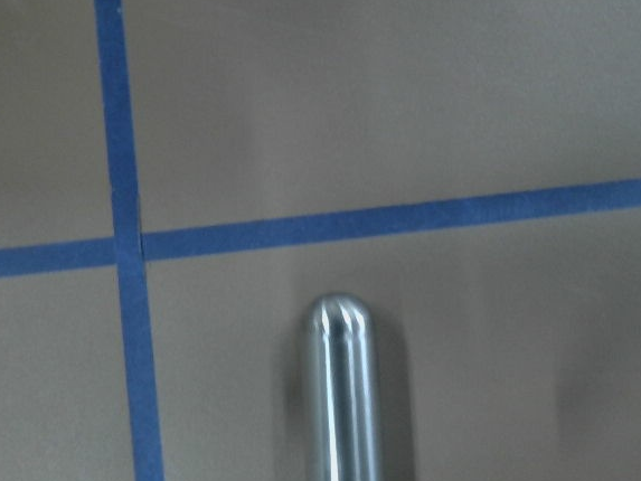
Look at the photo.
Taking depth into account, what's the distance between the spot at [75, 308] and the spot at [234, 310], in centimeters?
5.6 cm
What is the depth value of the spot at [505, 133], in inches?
7.1 in
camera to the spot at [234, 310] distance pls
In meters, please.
0.181 m
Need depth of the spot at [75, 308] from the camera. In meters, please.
0.183 m
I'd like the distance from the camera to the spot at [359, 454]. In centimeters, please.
16.3 cm
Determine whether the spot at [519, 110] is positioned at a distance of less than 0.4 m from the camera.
yes
